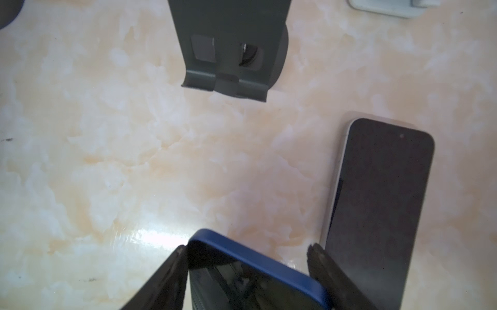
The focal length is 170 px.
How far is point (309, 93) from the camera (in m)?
0.150
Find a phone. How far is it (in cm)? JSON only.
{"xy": [368, 235], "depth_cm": 13.9}
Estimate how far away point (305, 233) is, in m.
0.147
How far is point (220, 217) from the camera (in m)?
0.146
